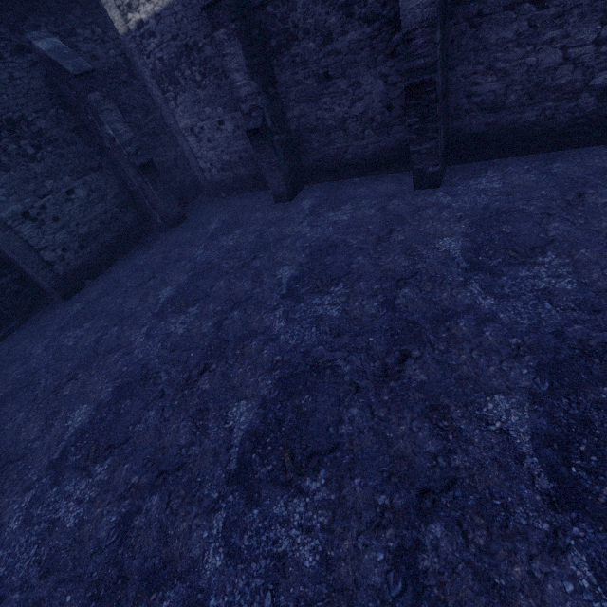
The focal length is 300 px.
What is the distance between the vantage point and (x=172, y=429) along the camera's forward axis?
4.59 m

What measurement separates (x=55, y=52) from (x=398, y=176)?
997cm

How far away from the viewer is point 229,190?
11805 millimetres

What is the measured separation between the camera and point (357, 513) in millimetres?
3086

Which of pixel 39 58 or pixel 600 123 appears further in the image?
pixel 39 58

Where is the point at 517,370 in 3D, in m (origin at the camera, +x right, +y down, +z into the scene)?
(2.54, 0.80, 3.61)

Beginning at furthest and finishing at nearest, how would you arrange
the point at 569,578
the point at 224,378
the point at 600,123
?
the point at 600,123 → the point at 224,378 → the point at 569,578

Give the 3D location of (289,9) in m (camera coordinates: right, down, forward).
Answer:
(-0.32, -6.81, 7.04)

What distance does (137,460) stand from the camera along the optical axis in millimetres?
4387

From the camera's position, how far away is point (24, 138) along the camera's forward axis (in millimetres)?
8266

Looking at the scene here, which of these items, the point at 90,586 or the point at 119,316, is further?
the point at 119,316

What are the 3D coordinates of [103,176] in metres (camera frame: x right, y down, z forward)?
(-6.58, -4.18, 10.01)

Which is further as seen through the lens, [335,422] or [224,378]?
[224,378]

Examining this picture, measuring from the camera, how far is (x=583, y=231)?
15.9 ft

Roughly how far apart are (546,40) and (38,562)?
453 inches

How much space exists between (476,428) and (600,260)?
10.7 feet

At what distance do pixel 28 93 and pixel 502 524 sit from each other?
13.2 m

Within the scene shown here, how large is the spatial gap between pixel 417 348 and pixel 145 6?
37.3 ft

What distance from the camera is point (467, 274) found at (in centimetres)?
497

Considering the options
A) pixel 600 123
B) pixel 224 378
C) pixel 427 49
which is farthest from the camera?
pixel 600 123

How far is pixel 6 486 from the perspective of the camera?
4812 millimetres

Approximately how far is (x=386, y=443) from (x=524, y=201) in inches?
214

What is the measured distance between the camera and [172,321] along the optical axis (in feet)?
22.1
